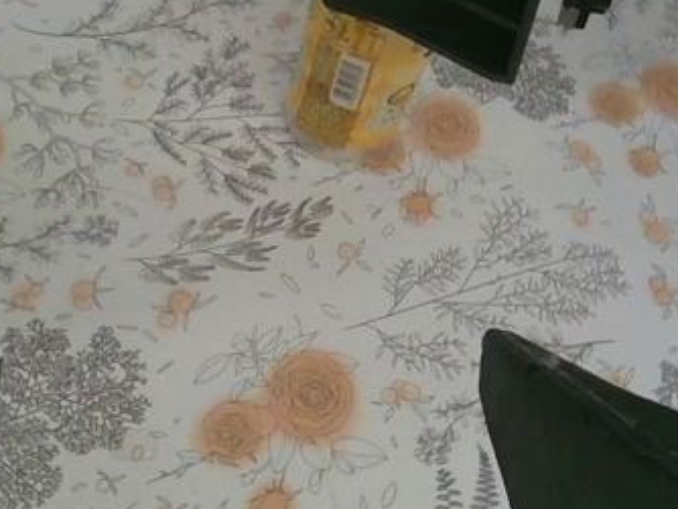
* **camera range to pixel (x=201, y=217):** 40.6 centimeters.
* **3D dist pixel (x=41, y=418) to pixel (x=189, y=384):** 7.0 centimeters.
* **point-to-point distance pixel (x=547, y=278)–pixel (x=201, y=217):** 18.3 centimeters.
* **camera proximity pixel (x=547, y=278) vs pixel (x=238, y=463):** Pixel (x=238, y=463).
* **est. distance pixel (x=289, y=355) to pixel (x=238, y=463):** 5.7 centimeters.
* **pixel (x=189, y=384) depth estimate:** 37.3 centimeters.
* **nearer of pixel (x=593, y=189) and pixel (x=41, y=418):** Pixel (x=41, y=418).
* **pixel (x=289, y=355) z-depth:** 38.9 centimeters.
